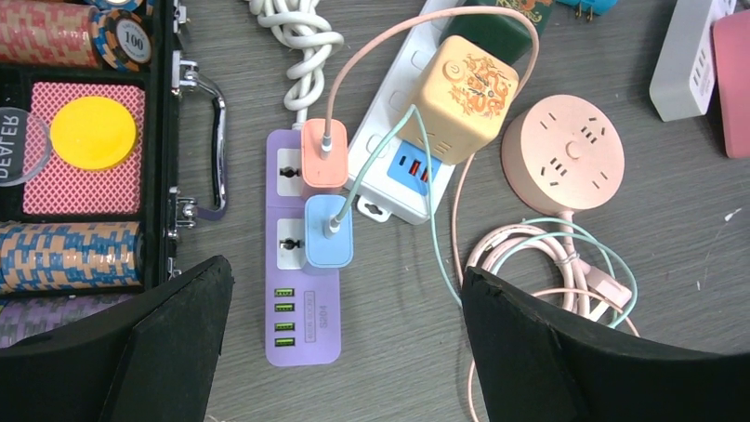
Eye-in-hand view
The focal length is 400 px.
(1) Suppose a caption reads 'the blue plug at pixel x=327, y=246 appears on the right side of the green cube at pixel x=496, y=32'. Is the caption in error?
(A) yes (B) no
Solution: A
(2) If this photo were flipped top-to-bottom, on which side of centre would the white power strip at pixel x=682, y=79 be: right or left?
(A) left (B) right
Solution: B
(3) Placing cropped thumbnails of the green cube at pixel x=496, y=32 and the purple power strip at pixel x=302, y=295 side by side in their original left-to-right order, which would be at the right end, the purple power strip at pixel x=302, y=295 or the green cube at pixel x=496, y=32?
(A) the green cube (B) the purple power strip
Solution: A
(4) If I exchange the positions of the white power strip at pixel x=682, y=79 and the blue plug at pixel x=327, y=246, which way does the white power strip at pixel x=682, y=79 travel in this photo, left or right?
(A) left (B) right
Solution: A
